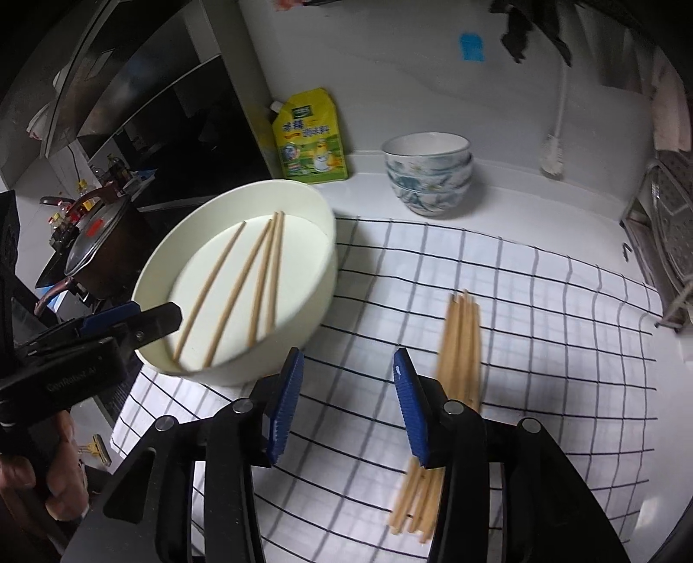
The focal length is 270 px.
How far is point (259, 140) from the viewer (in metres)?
0.383

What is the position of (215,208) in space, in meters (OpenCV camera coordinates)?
(-0.208, -0.136, 0.363)

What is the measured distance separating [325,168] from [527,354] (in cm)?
41.9

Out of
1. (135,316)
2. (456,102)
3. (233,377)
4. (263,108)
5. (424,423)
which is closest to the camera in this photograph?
(424,423)

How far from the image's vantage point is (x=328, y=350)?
269 mm

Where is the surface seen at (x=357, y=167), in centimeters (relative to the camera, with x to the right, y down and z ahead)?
(1.7, -23.2, 44.6)

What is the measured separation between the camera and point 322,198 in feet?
0.936

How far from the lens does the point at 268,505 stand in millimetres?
184

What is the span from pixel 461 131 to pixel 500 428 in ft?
1.360

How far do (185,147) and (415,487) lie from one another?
666mm

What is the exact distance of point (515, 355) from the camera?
0.224 metres

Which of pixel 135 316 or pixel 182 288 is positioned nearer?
pixel 135 316

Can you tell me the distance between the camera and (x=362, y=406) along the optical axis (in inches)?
9.06

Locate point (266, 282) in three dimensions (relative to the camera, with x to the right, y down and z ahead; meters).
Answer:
(-0.098, -0.016, 0.308)

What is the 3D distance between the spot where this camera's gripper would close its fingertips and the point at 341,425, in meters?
0.125

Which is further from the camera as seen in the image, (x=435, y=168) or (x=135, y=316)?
(x=435, y=168)

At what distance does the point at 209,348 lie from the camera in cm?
26.8

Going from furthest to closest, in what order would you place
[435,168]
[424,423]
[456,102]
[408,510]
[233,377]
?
1. [456,102]
2. [435,168]
3. [233,377]
4. [408,510]
5. [424,423]

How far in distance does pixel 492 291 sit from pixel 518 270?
0.043 m

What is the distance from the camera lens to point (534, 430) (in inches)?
2.41

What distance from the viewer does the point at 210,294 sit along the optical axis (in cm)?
31.7

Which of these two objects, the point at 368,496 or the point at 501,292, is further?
the point at 501,292

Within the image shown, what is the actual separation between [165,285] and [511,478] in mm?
435

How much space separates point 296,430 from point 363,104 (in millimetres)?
457

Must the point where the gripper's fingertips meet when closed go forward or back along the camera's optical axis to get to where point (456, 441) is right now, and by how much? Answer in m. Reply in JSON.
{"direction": "back", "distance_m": 0.066}

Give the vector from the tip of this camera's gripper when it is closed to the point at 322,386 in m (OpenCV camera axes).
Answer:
(-0.027, 0.052, 0.118)

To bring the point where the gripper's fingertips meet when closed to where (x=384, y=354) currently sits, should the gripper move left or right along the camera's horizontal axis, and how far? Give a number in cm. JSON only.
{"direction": "right", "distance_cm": 3.4}
